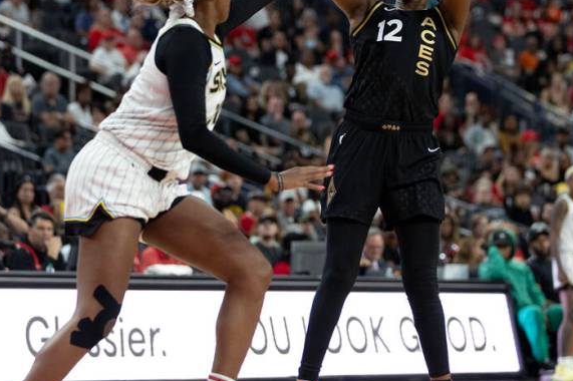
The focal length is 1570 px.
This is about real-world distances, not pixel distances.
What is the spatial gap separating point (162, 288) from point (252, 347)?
91 cm

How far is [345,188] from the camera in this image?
6960mm

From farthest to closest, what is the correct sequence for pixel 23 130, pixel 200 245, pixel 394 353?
pixel 23 130, pixel 394 353, pixel 200 245

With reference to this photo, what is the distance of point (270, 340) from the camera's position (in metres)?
13.5

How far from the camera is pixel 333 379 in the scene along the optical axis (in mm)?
13863

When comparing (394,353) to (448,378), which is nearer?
(448,378)

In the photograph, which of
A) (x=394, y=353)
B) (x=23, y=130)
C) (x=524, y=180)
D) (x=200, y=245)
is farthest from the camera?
(x=524, y=180)

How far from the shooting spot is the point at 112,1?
21.5 m

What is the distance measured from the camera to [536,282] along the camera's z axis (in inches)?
661

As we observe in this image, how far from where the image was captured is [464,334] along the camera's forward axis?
587 inches

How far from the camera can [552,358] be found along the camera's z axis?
673 inches

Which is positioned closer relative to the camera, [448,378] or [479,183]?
[448,378]

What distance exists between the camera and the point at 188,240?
6073 millimetres

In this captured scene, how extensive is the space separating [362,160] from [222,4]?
1.09 m

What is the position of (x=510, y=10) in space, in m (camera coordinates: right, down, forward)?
(3.80, -3.06, 26.73)

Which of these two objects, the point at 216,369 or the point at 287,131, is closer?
the point at 216,369

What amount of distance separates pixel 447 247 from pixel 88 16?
255 inches

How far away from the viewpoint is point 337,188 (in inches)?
275

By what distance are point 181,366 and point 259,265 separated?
23.1ft

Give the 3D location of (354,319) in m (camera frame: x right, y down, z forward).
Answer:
(0.61, 1.16, 14.16)

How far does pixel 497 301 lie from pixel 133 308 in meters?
4.20

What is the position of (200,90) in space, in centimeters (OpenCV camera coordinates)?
(-32, -38, 591)

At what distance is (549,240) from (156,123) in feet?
36.4
